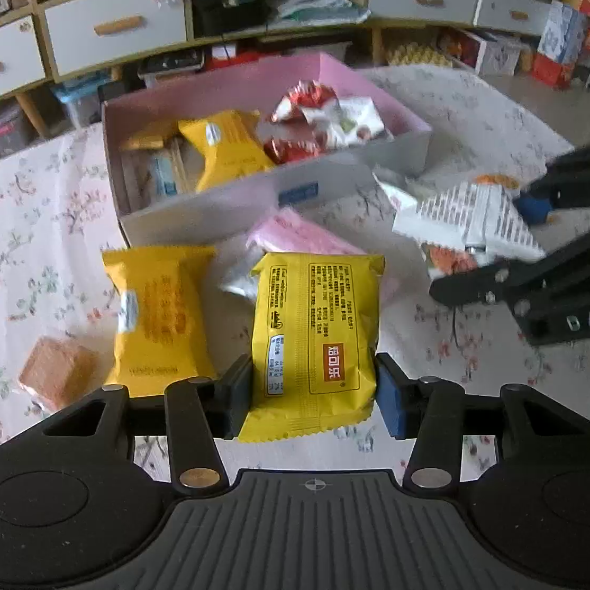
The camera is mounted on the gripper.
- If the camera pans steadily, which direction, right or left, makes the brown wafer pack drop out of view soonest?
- right
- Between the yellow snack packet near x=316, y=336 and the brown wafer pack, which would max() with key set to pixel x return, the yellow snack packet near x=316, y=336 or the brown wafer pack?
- the yellow snack packet
